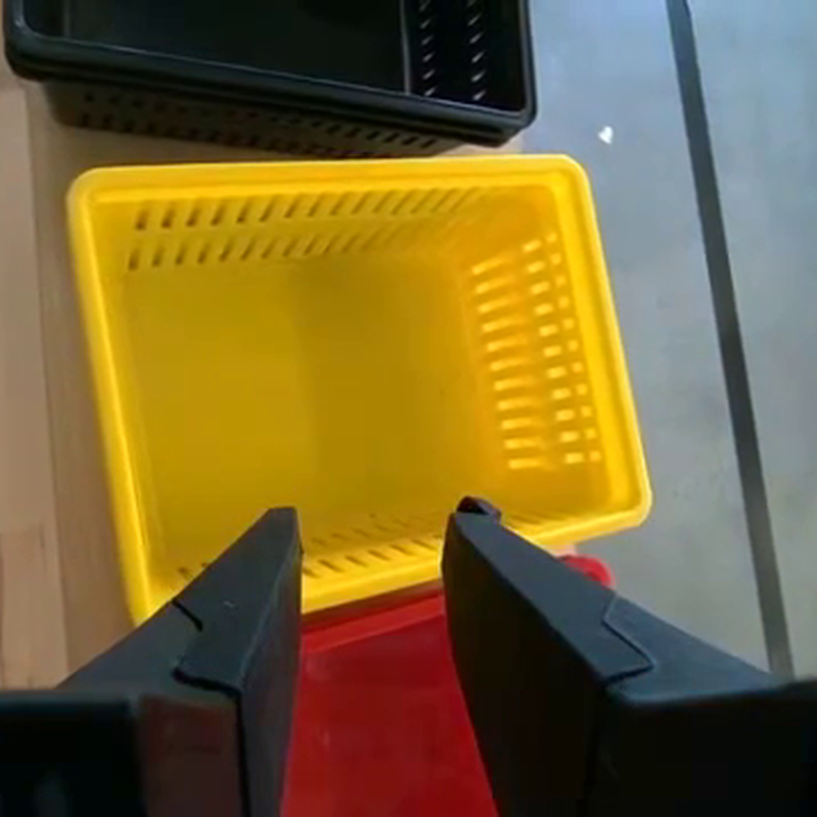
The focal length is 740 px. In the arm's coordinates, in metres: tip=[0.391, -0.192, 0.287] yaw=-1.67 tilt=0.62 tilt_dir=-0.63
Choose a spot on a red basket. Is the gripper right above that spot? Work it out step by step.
Red basket: pixel (361, 668)
Spot straight below the gripper: (186, 534)
Error right in the picture ≈ 0.062 m
Error up in the picture ≈ -0.046 m
Picture right, in the arm's axes = (cos(yaw), sin(yaw)) = (cos(-1.67), sin(-1.67)) = (-0.099, -0.995)
Picture up, in the arm's axes = (-sin(yaw), cos(yaw)) = (0.995, -0.099)
Move = error right × picture right + error up × picture up = 0.062 × (-0.099, -0.995) + (-0.046) × (0.995, -0.099) = (-0.052, -0.057) m
Goal = tip + move = (0.391, -0.192) + (-0.052, -0.057) = (0.339, -0.249) m
Distance to move = √((-0.052)² + (-0.057)²) = 0.077 m
Lined up (within 0.02 m)? 0.077 ≥ 0.02, so no
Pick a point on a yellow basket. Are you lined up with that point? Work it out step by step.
Yellow basket: pixel (339, 366)
Spot straight below the gripper: (186, 534)
Error right in the picture ≈ 0.054 m
Error up in the picture ≈ 0.062 m
Picture right, in the arm's axes = (cos(yaw), sin(yaw)) = (cos(-1.67), sin(-1.67)) = (-0.099, -0.995)
Picture up, in the arm's axes = (-sin(yaw), cos(yaw)) = (0.995, -0.099)
Move = error right × picture right + error up × picture up = 0.054 × (-0.099, -0.995) + 0.062 × (0.995, -0.099) = (0.056, -0.060) m
Goal = tip + move = (0.391, -0.192) + (0.056, -0.060) = (0.447, -0.252) m
Distance to move = √(0.056² + (-0.060)²) = 0.082 m
Lined up (within 0.02 m)? 0.082 ≥ 0.02, so no
